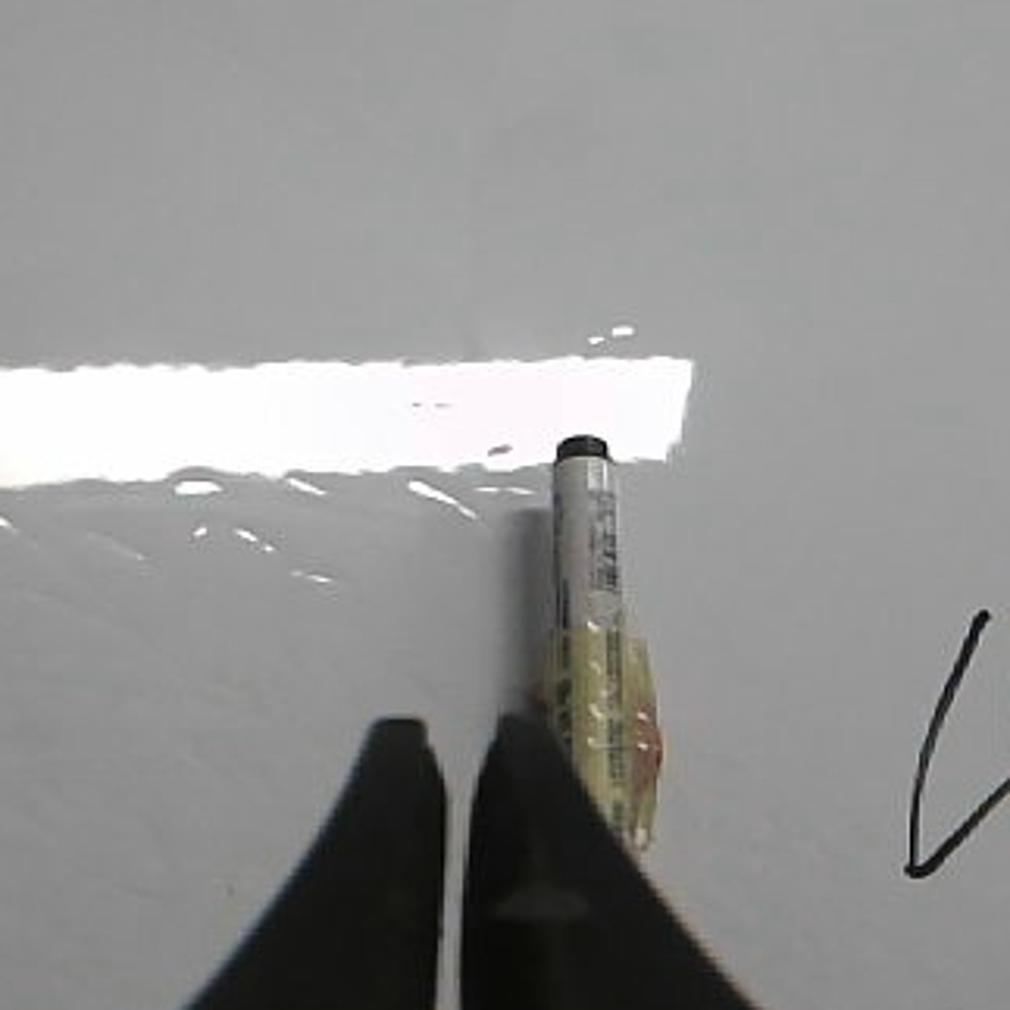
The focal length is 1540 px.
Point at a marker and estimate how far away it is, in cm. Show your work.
Location: (598, 664)
Endpoints: (551, 651), (637, 636)
Span in pixels = √((637 - 551)² + (651 - 636)²) = 87 px
Actual span ≈ 2.1 cm
Depth = focal length × actual span / span in pixels = 1540 × 2.1 / 87 = 37.2 cm
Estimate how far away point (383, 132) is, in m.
0.418
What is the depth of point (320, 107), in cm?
41.4
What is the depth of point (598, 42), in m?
0.457
